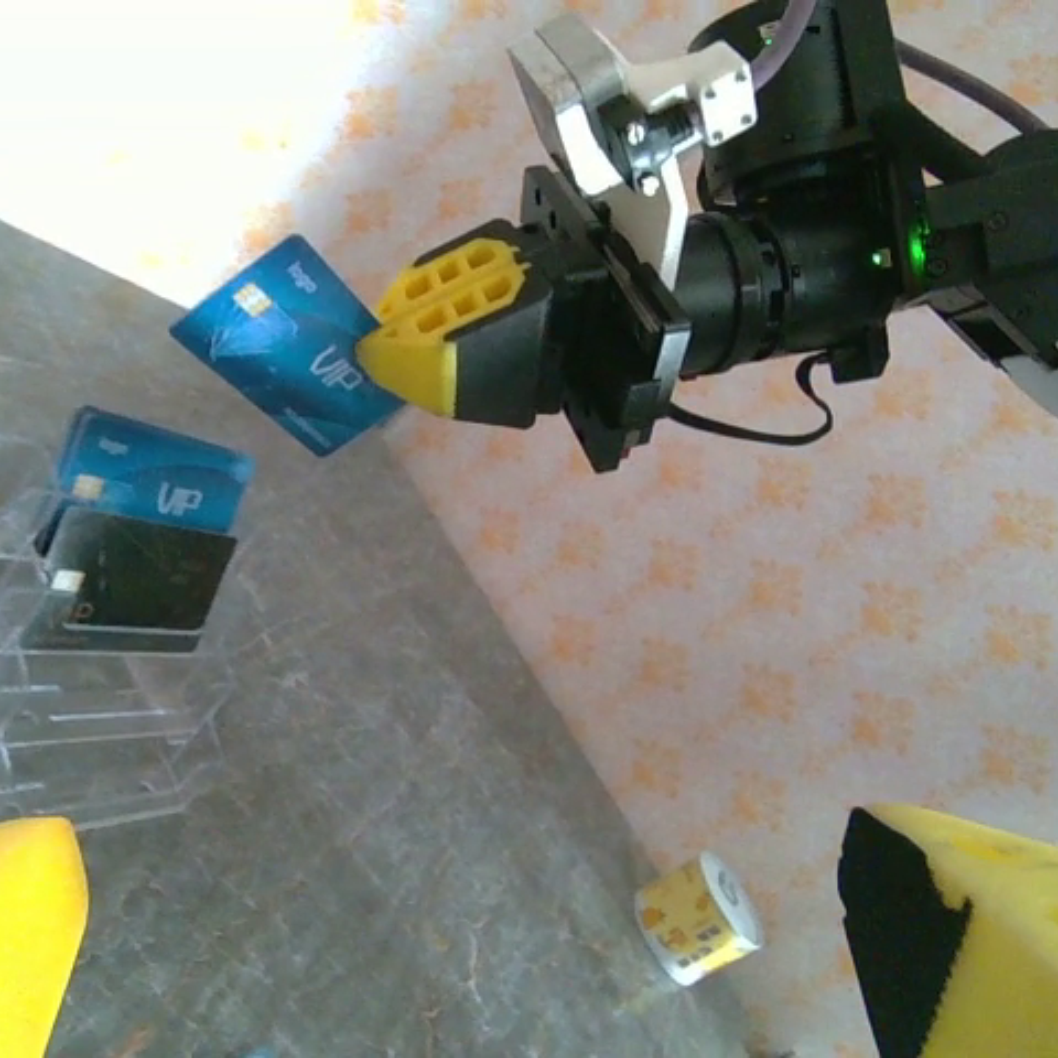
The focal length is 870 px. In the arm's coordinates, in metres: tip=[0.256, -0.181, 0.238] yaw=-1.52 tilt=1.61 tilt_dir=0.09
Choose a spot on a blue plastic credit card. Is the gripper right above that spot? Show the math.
Blue plastic credit card: pixel (278, 329)
Going straight down, the gripper lands: below the image
Gap right in the image ~ -0.057 m
Gap up in the image ~ 0.213 m
Image right, in the arm's axes = (cos(yaw), sin(yaw)) = (cos(-1.52), sin(-1.52)) = (0.051, -0.999)
Image up, in the arm's axes = (-sin(yaw), cos(yaw)) = (0.999, 0.051)
Move = gap right * image right + gap up * image up = -0.057 * (0.051, -0.999) + 0.213 * (0.999, 0.051) = (0.210, 0.068) m
Goal = tip + move = (0.256, -0.181) + (0.210, 0.068) = (0.466, -0.113) m
Length of the move = sqrt(0.210**2 + 0.068**2) = 0.221 m
Lined up (within 0.02 m)? 0.221 >= 0.02, so no
